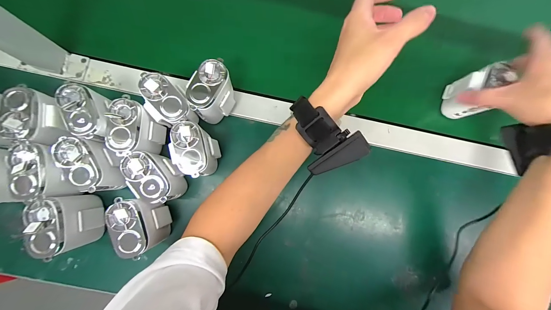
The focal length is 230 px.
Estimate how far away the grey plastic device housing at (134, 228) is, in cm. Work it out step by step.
Endpoints: (105, 222), (172, 222)
Physical size ≈ 8.6 cm
Size in pixels = 172 − 105 = 67 px
Distance from the camera = focal length × physical size / size in pixels = 230 × 8.6 / 67 = 29.5 cm
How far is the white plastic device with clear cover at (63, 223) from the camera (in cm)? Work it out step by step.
Endpoints: (22, 230), (105, 230)
Physical size ≈ 10.6 cm
Size in pixels = 105 − 22 = 83 px
Distance from the camera = focal length × physical size / size in pixels = 230 × 10.6 / 83 = 29.4 cm
